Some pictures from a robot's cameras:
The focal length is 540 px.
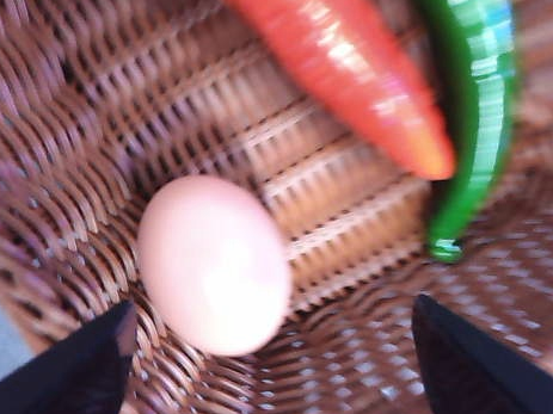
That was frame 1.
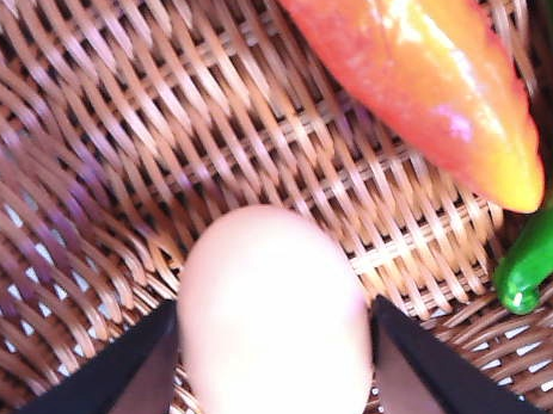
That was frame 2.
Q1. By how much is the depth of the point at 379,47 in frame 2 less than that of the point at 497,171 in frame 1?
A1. 3.2 inches

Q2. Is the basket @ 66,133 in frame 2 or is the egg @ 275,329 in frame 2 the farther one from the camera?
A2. the basket

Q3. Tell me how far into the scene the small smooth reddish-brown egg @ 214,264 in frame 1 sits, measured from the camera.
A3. 6.2 inches

